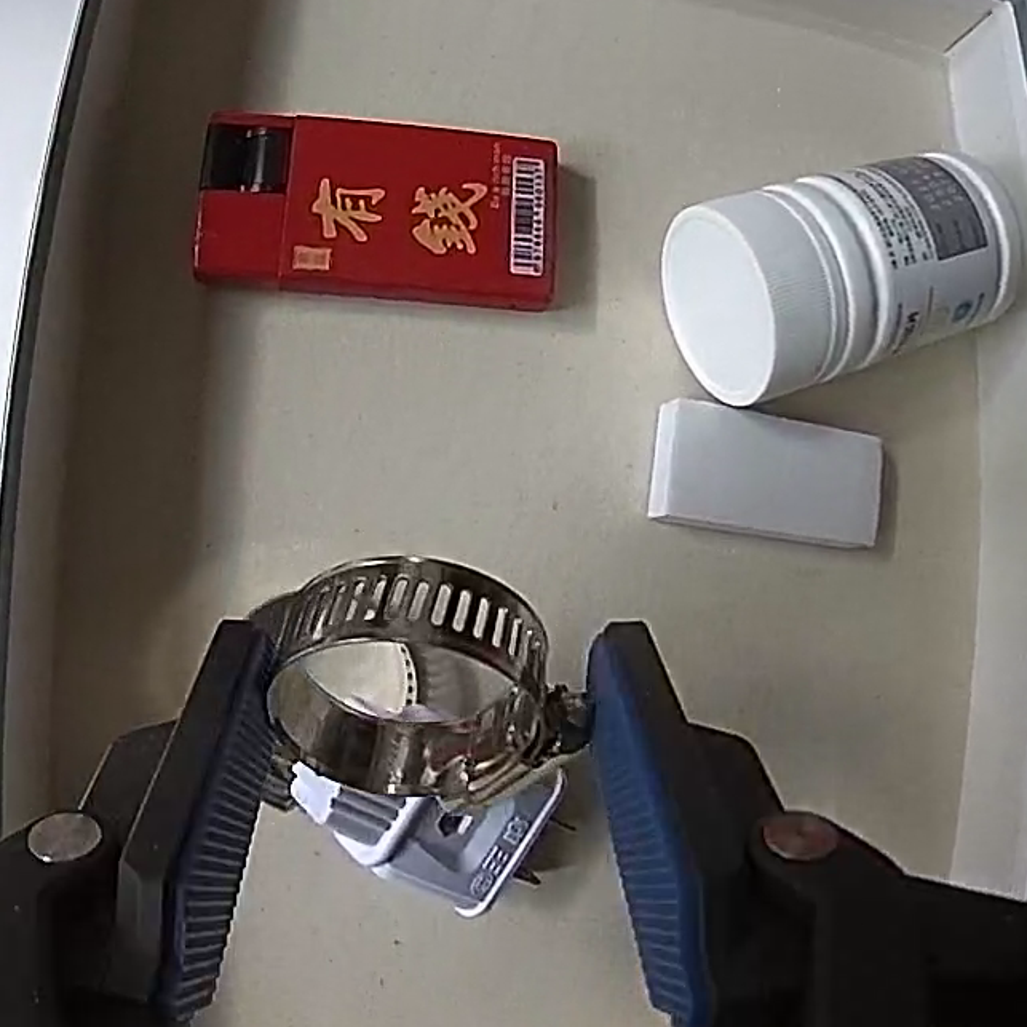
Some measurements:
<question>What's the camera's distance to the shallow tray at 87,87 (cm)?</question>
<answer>15.7</answer>
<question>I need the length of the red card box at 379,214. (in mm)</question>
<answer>68</answer>
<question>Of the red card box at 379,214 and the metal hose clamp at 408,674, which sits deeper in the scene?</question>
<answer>red card box</answer>
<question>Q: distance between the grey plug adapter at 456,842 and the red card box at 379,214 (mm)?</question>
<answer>112</answer>
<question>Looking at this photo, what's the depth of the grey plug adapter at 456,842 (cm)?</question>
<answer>15.3</answer>
